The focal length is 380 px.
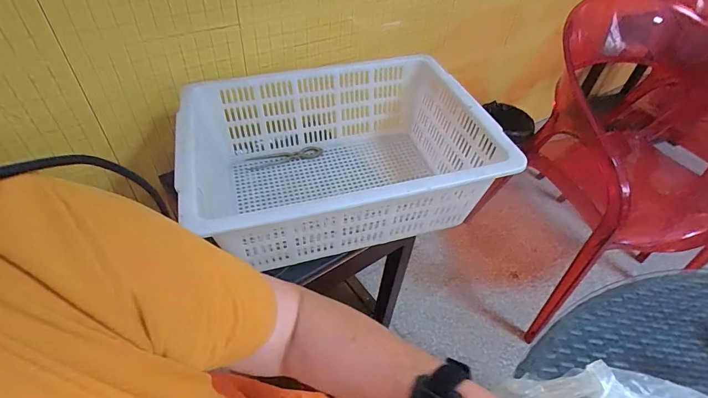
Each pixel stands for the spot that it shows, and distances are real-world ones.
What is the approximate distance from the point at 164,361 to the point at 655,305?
559 mm

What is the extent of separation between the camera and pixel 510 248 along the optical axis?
142.9cm

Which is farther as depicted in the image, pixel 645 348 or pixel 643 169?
pixel 643 169

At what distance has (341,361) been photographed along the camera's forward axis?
31.3 cm

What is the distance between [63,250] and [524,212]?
1627mm

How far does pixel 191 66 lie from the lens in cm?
86.4

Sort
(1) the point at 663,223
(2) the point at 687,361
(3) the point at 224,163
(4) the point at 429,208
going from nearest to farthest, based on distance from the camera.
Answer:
1. (2) the point at 687,361
2. (4) the point at 429,208
3. (3) the point at 224,163
4. (1) the point at 663,223

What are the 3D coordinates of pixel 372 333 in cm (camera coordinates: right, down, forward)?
(1.5, 11.4, 32.2)

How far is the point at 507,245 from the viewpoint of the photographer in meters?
1.439

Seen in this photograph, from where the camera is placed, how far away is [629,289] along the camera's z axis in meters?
0.494

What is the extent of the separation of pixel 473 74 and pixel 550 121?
0.556 m

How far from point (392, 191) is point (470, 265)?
91.8 centimetres

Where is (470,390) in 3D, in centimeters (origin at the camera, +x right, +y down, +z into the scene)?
(8.7, 14.2, 28.2)

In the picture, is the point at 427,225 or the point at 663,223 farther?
the point at 663,223

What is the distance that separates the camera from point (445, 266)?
54.23 inches

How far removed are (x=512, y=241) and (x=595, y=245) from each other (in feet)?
1.896

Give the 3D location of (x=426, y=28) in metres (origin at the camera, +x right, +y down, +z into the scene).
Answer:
(0.244, -0.571, 1.274)

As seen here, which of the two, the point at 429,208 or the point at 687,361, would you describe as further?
the point at 429,208

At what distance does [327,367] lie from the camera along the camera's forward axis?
32.1 centimetres

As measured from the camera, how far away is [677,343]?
44.9 centimetres

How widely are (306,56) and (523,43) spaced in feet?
3.297

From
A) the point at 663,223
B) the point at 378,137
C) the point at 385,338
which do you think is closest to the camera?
the point at 385,338

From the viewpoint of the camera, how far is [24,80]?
69.4cm
